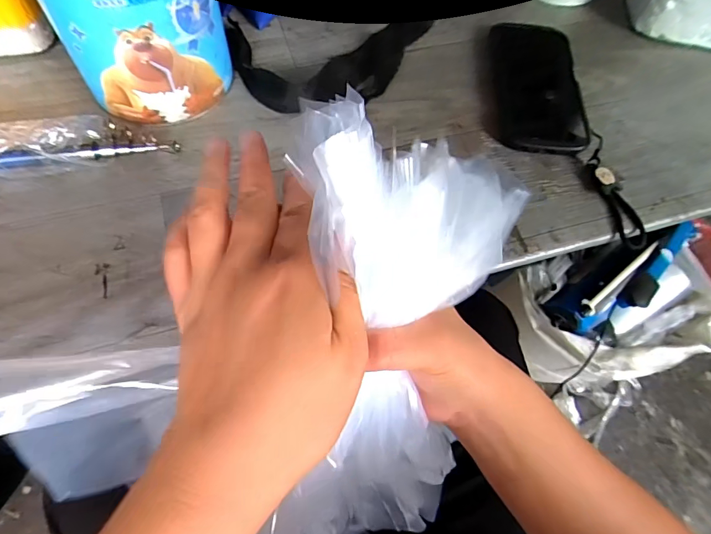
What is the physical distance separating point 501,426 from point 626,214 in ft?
0.748

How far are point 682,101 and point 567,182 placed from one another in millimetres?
183

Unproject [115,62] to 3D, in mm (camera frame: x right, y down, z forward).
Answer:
(-178, -151, 315)

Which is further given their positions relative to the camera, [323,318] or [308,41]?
[308,41]

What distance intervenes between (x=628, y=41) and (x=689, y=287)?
0.458 meters

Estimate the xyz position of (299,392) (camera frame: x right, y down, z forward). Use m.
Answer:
(-0.020, 0.046, 0.156)

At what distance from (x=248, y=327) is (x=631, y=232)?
331mm

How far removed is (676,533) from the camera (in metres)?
0.255

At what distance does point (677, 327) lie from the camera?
70.9 centimetres

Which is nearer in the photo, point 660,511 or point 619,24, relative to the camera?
point 660,511

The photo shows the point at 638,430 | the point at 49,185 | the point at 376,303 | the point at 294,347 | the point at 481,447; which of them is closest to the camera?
the point at 294,347

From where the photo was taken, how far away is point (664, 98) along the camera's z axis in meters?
0.430

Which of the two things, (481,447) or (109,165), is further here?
(109,165)

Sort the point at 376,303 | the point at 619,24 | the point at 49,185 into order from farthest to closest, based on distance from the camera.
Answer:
the point at 619,24 → the point at 49,185 → the point at 376,303

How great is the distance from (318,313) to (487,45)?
1.320 feet

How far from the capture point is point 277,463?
152mm

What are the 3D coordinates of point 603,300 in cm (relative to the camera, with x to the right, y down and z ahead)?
(41.5, 5.6, 71.4)

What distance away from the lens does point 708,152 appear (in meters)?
0.405

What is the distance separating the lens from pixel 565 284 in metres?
0.741

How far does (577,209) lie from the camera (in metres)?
0.358

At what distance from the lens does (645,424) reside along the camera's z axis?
0.976 meters

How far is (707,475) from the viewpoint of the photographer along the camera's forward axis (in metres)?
0.908

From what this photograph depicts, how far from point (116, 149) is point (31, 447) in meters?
0.229
